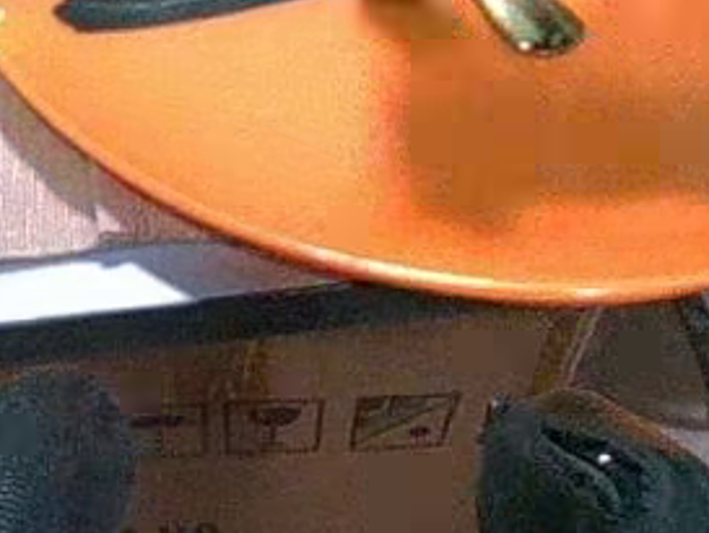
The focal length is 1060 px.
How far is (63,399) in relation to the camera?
8.7 centimetres

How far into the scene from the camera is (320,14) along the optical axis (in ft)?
0.864

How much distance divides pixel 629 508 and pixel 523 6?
206 millimetres

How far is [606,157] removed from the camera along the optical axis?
238 millimetres

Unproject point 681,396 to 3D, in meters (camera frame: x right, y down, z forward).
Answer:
(0.292, 0.120, 0.990)

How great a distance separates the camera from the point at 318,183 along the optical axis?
0.738 feet

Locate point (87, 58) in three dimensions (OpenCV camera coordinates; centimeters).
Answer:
(-6.2, -4.8, 24.3)

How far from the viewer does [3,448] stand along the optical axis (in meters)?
0.076

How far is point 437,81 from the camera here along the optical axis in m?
0.252

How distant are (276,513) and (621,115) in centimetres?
42.4

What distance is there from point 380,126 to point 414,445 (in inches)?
13.45

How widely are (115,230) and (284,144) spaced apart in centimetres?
4.2

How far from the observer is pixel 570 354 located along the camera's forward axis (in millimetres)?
505

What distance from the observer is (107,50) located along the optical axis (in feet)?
0.808

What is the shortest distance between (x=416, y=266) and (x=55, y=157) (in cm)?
8.8

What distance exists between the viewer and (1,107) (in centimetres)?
24.1

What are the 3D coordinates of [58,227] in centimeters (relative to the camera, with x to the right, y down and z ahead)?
(-6.4, -0.8, 22.2)

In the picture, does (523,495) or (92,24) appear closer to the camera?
(523,495)

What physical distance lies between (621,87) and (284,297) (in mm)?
95
